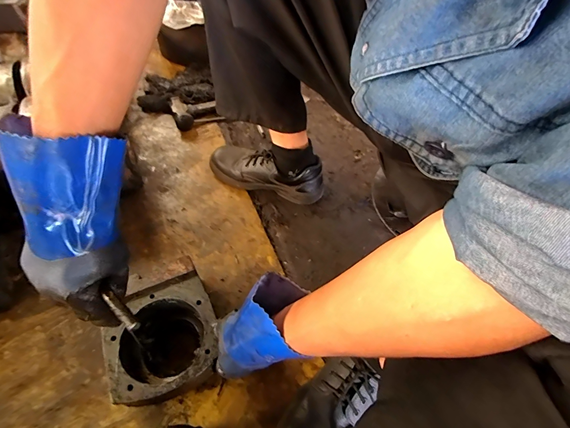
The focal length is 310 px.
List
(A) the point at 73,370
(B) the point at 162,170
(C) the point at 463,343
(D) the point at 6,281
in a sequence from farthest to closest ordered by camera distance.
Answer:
(B) the point at 162,170, (D) the point at 6,281, (A) the point at 73,370, (C) the point at 463,343

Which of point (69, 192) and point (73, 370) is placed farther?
point (73, 370)

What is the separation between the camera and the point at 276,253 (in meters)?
0.633

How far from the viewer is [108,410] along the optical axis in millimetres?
468

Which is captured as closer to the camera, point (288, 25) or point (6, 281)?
point (288, 25)

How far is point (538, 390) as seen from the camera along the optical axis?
0.520 ft

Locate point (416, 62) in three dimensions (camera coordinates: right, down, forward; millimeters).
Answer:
(70, -80, 163)

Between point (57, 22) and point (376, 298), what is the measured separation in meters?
0.304

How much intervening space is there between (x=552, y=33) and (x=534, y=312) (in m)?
0.116

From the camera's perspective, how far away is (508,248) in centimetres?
14.0

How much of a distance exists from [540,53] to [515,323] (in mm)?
128

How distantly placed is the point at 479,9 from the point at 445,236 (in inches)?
4.77

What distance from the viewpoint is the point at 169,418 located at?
1.513ft

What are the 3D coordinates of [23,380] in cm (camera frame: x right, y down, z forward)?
(-41.5, 26.3, 49.0)

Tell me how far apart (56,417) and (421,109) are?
624mm

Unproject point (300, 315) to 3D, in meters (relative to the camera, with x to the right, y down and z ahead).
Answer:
(0.015, 0.098, 0.299)

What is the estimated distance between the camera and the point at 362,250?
63.8cm

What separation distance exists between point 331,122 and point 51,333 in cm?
81.1

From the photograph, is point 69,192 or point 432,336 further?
point 69,192

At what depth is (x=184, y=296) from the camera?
0.490 meters

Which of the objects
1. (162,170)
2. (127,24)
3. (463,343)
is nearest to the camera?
(463,343)

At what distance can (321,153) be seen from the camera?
0.824 meters

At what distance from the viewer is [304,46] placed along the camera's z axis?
449mm
